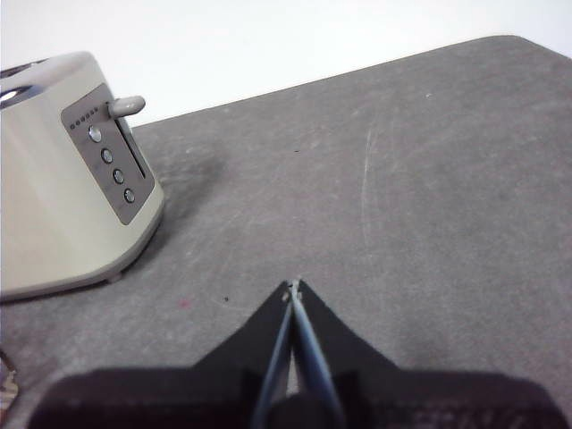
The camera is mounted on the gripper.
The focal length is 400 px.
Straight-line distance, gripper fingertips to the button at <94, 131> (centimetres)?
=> Estimated at 29.5 cm.
